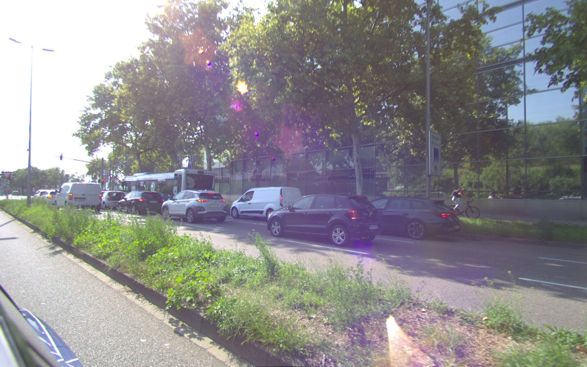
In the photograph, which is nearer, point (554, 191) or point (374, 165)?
point (554, 191)

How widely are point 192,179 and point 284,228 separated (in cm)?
1320

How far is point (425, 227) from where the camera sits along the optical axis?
10.1 meters

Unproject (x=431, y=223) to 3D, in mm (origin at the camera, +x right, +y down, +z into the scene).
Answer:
(4640, 1289, 9924)

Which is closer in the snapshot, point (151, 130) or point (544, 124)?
point (544, 124)

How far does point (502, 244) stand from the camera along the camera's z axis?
966cm

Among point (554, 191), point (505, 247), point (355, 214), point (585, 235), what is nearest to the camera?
point (355, 214)

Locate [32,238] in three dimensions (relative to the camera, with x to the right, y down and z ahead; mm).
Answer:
(-7794, 1664, 9275)

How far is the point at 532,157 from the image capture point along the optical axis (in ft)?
60.9

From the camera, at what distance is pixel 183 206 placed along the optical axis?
14506 mm

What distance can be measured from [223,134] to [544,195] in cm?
2140

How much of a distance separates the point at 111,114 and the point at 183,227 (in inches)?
1333

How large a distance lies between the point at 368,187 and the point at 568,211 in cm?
2206

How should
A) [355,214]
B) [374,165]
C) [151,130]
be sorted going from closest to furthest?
1. [355,214]
2. [374,165]
3. [151,130]

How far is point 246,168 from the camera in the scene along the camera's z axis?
47050 mm

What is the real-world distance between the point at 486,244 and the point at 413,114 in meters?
8.24

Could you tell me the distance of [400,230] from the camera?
1061 cm

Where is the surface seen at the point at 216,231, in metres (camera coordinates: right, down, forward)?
(-2.71, 1.77, 11.46)

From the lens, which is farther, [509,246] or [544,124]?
[544,124]

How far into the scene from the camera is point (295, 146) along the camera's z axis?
20.4 metres

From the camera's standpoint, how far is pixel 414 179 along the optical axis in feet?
177

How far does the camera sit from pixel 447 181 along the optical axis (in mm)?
58285

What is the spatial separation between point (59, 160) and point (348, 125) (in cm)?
3968
